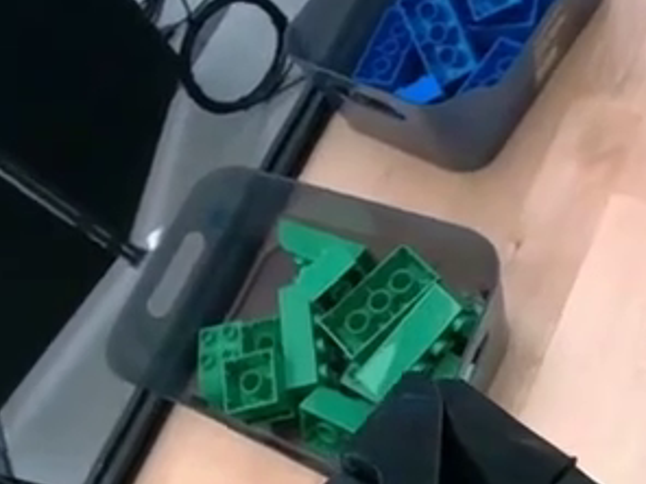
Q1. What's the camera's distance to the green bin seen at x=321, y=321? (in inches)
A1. approximately 15.1 inches

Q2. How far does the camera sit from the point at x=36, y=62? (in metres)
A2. approximately 1.480 metres

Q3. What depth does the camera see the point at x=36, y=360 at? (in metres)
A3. approximately 1.666 metres

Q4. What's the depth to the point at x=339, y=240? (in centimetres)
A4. approximately 41.9 centimetres

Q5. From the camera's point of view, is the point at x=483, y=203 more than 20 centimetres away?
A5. yes

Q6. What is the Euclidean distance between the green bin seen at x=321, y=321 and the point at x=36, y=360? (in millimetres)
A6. approximately 1461 millimetres

